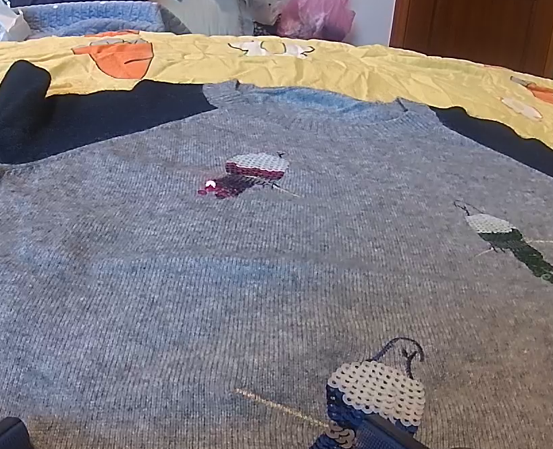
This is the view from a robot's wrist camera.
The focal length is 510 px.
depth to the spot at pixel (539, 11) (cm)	212.0
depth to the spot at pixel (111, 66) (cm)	45.6
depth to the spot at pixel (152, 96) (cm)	38.6
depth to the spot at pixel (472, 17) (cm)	216.1
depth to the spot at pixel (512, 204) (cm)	30.4
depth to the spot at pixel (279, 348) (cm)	17.2
